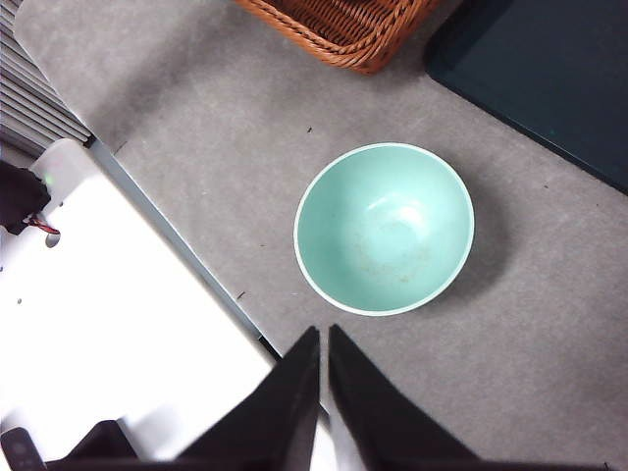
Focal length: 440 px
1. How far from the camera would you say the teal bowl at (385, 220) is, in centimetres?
Roughly 34.8cm.
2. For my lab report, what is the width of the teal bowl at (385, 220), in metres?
Around 0.118m, I'd say.
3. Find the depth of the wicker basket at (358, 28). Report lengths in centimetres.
The wicker basket at (358, 28) sits about 40.5cm away.
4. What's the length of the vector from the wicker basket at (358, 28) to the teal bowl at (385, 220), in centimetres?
18.6cm
